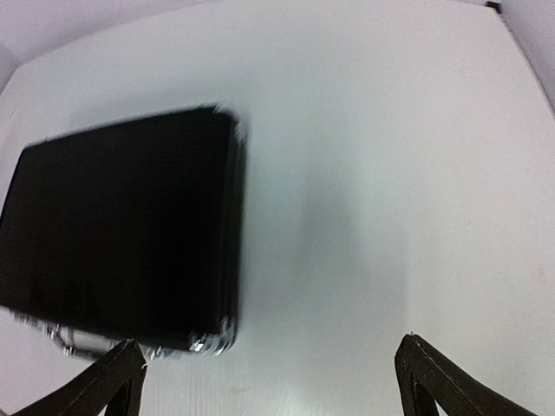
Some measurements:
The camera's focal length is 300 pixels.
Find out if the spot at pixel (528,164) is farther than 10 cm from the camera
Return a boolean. True
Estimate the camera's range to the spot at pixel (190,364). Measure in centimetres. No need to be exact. Approximately 23 cm.
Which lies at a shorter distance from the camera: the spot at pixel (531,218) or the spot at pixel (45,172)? The spot at pixel (531,218).
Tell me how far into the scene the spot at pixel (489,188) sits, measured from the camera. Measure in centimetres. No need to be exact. Approximately 24 cm.
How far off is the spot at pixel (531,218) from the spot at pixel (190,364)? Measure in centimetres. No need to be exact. Approximately 36 cm.
